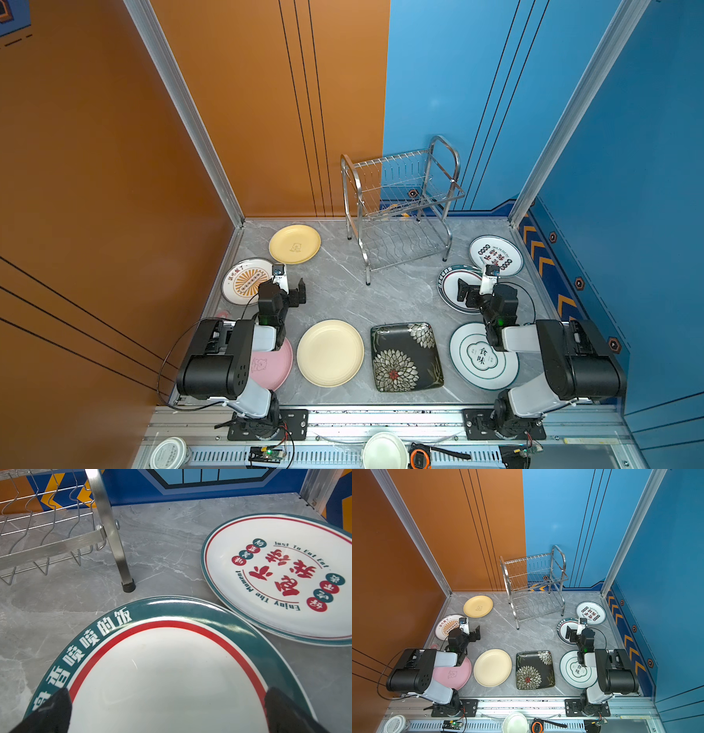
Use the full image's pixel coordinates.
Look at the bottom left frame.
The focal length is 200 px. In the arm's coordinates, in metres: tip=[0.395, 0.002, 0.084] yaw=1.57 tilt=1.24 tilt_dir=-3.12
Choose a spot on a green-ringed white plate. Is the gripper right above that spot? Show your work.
Green-ringed white plate: at (167, 673)
Where the gripper would land: (172, 728)
Offset right in the image: about -0.004 m
Offset up in the image: about 0.038 m
Image right, in the arm's axes = (cos(yaw), sin(yaw)) = (cos(1.57), sin(1.57)) = (0.001, 1.000)
Image up, in the arm's axes = (-sin(yaw), cos(yaw)) = (-1.000, 0.001)
Move = offset right * image right + offset up * image up = -0.004 * (0.001, 1.000) + 0.038 * (-1.000, 0.001) = (-0.038, -0.004) m
Target = tip + move = (0.395, 0.002) + (-0.038, -0.004) = (0.357, -0.002) m
Distance to move = sqrt((-0.038)^2 + (-0.004)^2) = 0.038 m
Lined up (within 0.02 m)? 0.038 >= 0.02, so no
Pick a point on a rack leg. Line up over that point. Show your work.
Rack leg: at (128, 585)
Where the gripper would land: (172, 728)
Offset right in the image: about -0.050 m
Offset up in the image: about 0.137 m
Image right, in the arm's axes = (cos(yaw), sin(yaw)) = (cos(1.57), sin(1.57)) = (0.001, 1.000)
Image up, in the arm's axes = (-sin(yaw), cos(yaw)) = (-1.000, 0.001)
Move = offset right * image right + offset up * image up = -0.050 * (0.001, 1.000) + 0.137 * (-1.000, 0.001) = (-0.137, -0.050) m
Target = tip + move = (0.395, 0.002) + (-0.137, -0.050) = (0.258, -0.048) m
Distance to move = sqrt((-0.137)^2 + (-0.050)^2) = 0.146 m
Already lined up (within 0.02 m)? 0.146 >= 0.02, so no
